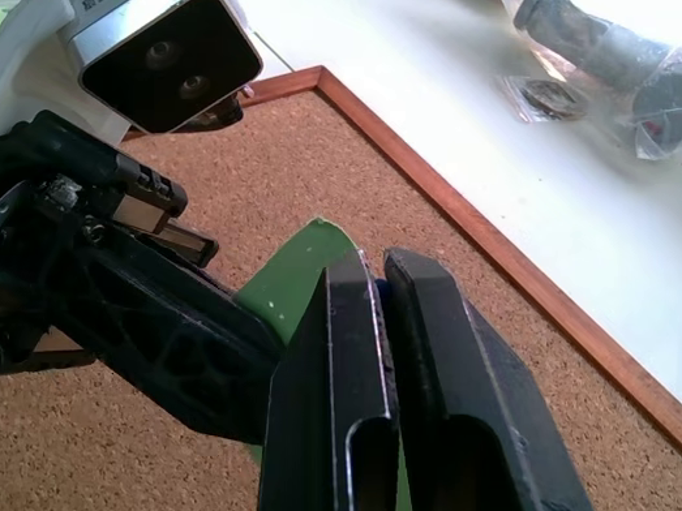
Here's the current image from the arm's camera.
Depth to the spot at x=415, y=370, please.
6.7 cm
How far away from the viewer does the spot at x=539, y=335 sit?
24.0 cm
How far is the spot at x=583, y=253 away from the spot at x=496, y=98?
14.7 cm
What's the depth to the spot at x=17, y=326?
10.8 cm
